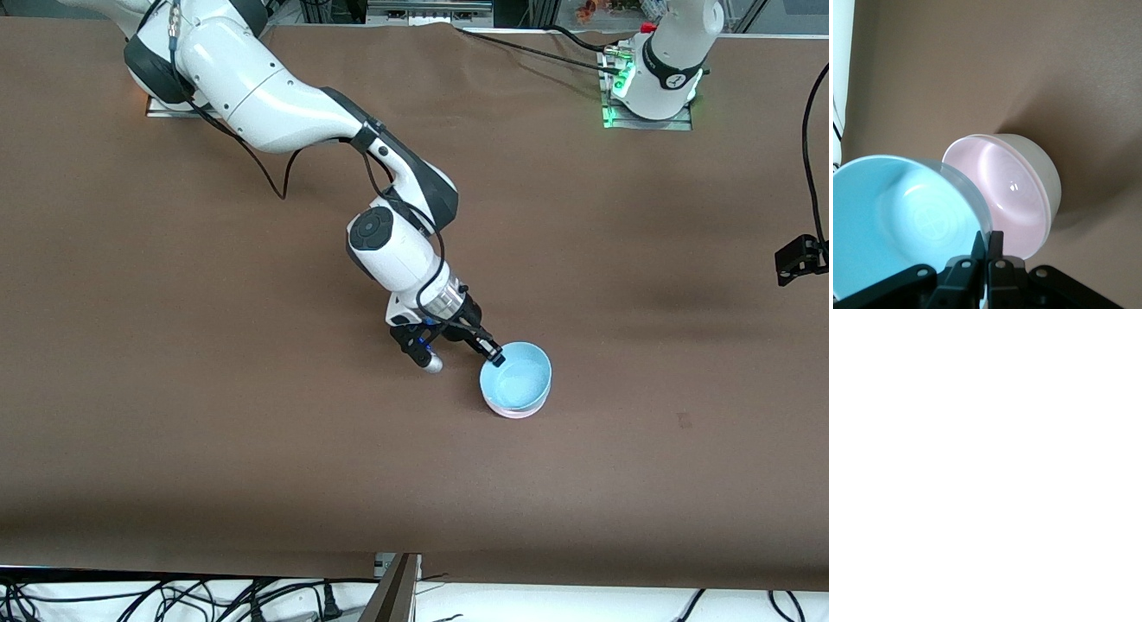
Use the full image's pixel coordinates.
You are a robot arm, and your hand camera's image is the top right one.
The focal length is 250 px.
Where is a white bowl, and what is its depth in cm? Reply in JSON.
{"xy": [1048, 177], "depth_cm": 19.9}
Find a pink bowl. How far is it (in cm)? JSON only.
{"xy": [1019, 193], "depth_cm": 25.4}
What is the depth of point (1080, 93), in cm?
19.6
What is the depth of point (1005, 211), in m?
0.27
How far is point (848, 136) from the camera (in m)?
0.51
